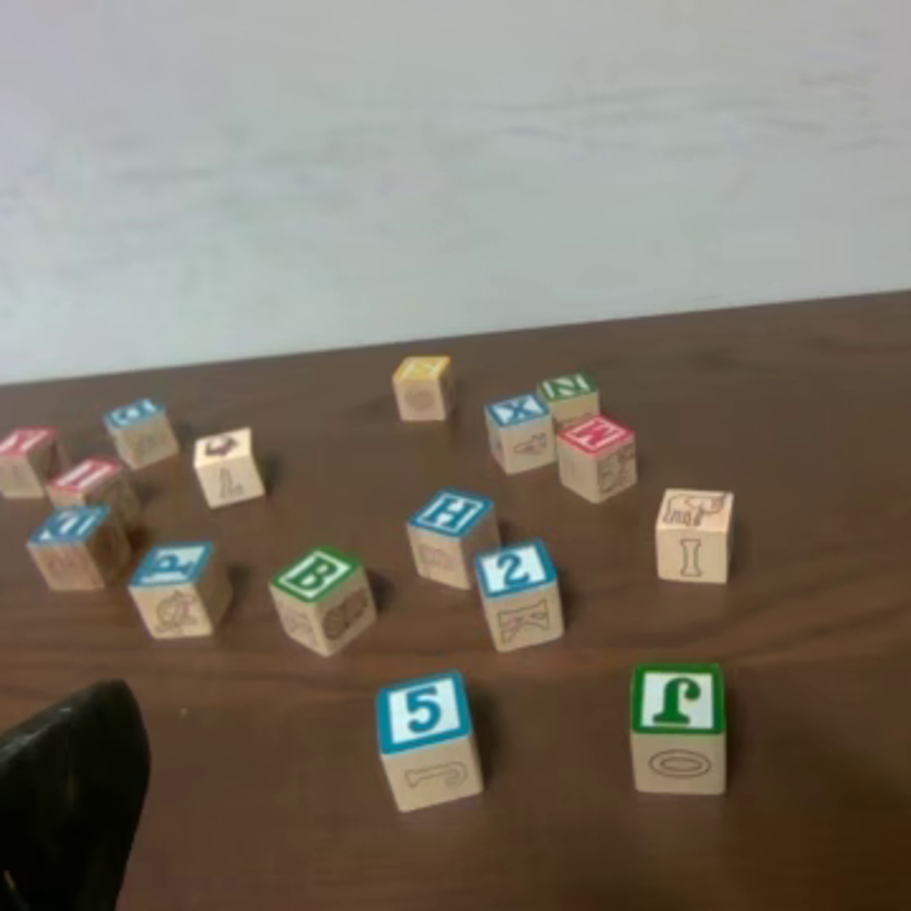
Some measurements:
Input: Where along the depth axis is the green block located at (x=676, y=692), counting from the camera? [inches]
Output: ~10.7 in
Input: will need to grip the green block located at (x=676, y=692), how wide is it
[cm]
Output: ~3.0 cm
